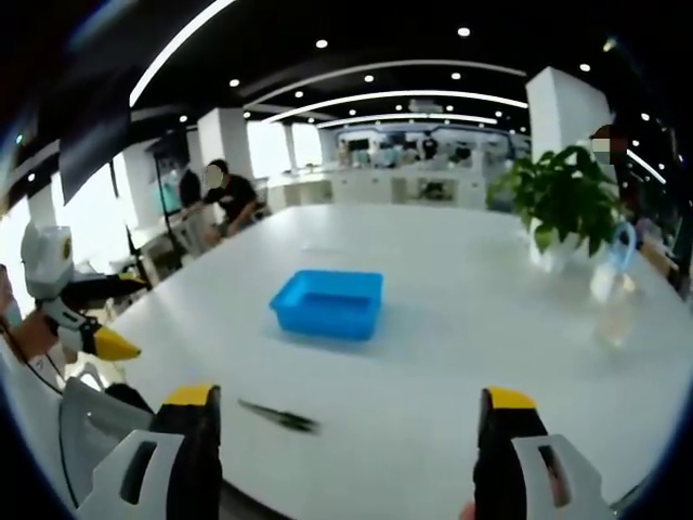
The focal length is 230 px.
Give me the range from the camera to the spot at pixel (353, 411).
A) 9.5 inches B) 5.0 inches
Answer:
A) 9.5 inches
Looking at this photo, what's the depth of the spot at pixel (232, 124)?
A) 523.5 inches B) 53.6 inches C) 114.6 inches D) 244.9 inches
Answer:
C) 114.6 inches
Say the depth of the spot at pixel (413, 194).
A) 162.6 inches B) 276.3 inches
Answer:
A) 162.6 inches
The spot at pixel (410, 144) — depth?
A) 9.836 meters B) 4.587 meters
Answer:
B) 4.587 meters
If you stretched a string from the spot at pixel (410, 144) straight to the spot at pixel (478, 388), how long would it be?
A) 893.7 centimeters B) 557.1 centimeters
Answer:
B) 557.1 centimeters
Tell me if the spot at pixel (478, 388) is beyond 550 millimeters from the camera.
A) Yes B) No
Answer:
B) No
